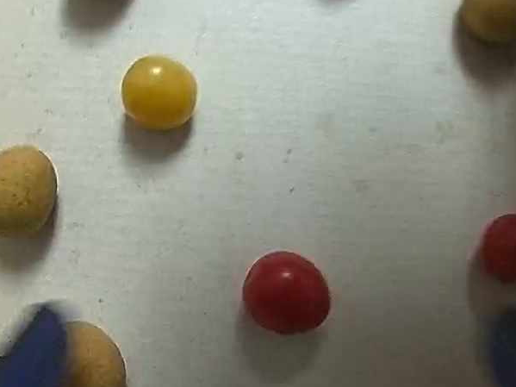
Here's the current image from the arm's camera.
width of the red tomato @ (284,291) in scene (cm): 2.3
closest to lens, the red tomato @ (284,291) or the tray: red tomato
